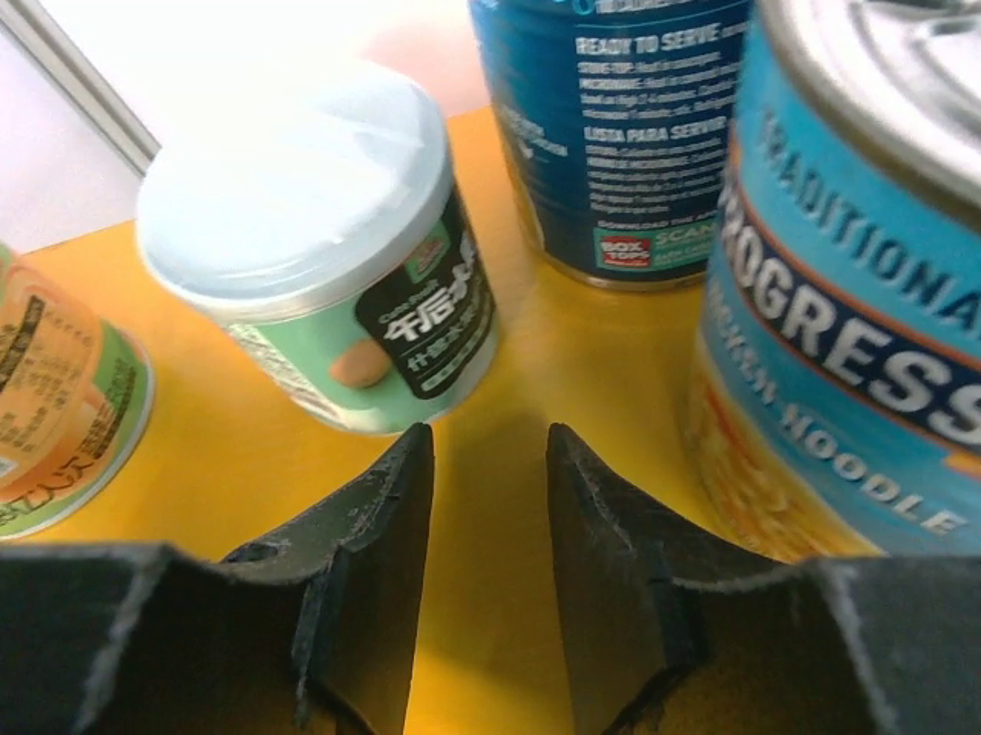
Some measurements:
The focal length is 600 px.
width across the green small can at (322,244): 5.9 cm.
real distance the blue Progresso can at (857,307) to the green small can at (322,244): 8.5 cm.
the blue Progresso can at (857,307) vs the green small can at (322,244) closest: The blue Progresso can.
